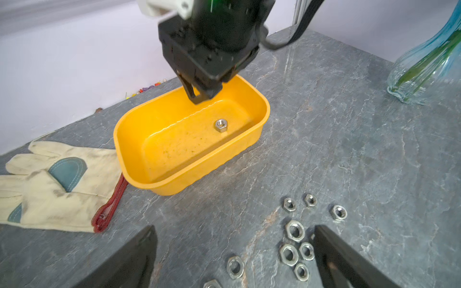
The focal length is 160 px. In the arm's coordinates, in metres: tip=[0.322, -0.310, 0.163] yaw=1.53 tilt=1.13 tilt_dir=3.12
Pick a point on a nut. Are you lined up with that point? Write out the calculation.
Nut: pixel (290, 262)
Where the gripper would land if lowered straight down: (238, 256)
Offset right in the image ≈ 0.065 m
Offset up in the image ≈ -0.006 m
Image right, in the arm's axes = (cos(yaw), sin(yaw)) = (cos(1.53), sin(1.53)) = (0.041, 0.999)
Image up, in the arm's axes = (-sin(yaw), cos(yaw)) = (-0.999, 0.041)
Move = offset right × image right + offset up × image up = 0.065 × (0.041, 0.999) + (-0.006) × (-0.999, 0.041) = (0.009, 0.065) m
Target = tip + move = (0.322, -0.310) + (0.009, 0.065) = (0.331, -0.245) m
Distance to move = √(0.009² + 0.065²) = 0.066 m
Lined up (within 0.02 m)? 0.066 ≥ 0.02, so no
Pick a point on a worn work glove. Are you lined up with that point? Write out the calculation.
Worn work glove: pixel (63, 192)
Where the gripper would land if lowered straight down: (238, 256)
Offset right in the image ≈ -0.280 m
Offset up in the image ≈ 0.082 m
Image right, in the arm's axes = (cos(yaw), sin(yaw)) = (cos(1.53), sin(1.53)) = (0.041, 0.999)
Image up, in the arm's axes = (-sin(yaw), cos(yaw)) = (-0.999, 0.041)
Move = offset right × image right + offset up × image up = -0.280 × (0.041, 0.999) + 0.082 × (-0.999, 0.041) = (-0.093, -0.276) m
Target = tip + move = (0.322, -0.310) + (-0.093, -0.276) = (0.229, -0.586) m
Distance to move = √((-0.093)² + (-0.276)²) = 0.291 m
Lined up (within 0.02 m)? 0.291 ≥ 0.02, so no
